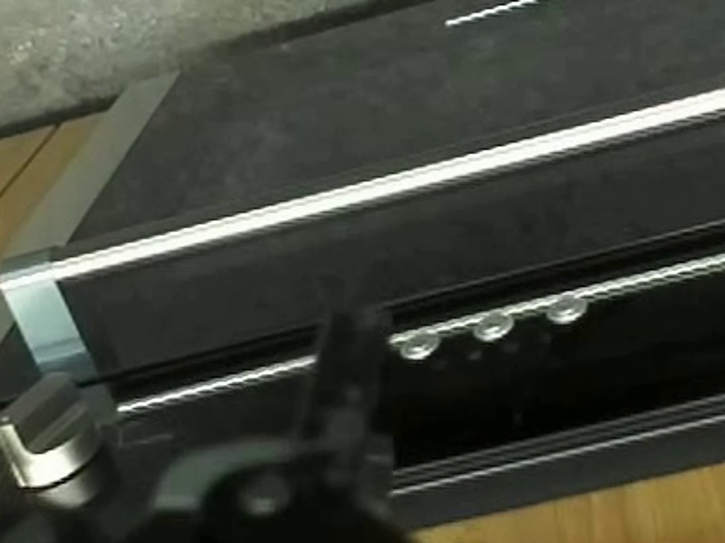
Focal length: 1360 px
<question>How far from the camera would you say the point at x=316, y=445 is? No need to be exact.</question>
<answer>13 centimetres from the camera.</answer>
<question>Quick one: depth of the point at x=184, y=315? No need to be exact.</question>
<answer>It's 64 centimetres away.</answer>
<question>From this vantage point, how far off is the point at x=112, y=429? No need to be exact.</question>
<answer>I'd say 59 centimetres.</answer>
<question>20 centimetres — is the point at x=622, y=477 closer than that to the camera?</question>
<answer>No.</answer>
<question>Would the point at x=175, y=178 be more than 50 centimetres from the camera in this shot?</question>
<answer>Yes.</answer>
